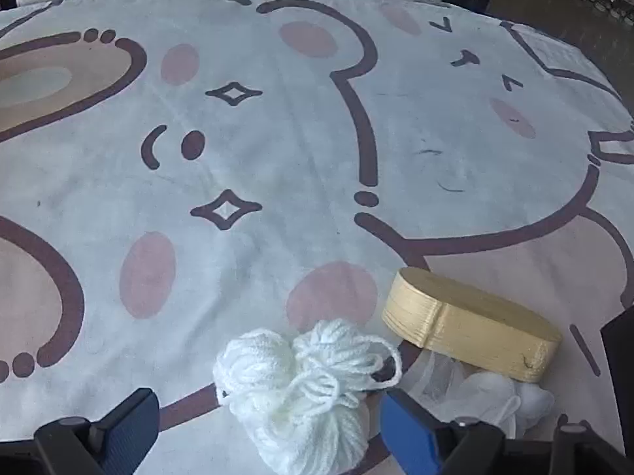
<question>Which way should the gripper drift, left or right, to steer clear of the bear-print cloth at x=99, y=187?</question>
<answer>Right.</answer>
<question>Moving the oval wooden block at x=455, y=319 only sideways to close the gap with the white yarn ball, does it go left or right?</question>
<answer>Left.</answer>
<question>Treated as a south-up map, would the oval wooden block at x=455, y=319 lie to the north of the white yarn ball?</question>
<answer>No.</answer>
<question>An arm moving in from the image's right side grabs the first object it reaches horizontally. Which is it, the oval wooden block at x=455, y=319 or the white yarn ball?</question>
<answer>The oval wooden block.</answer>
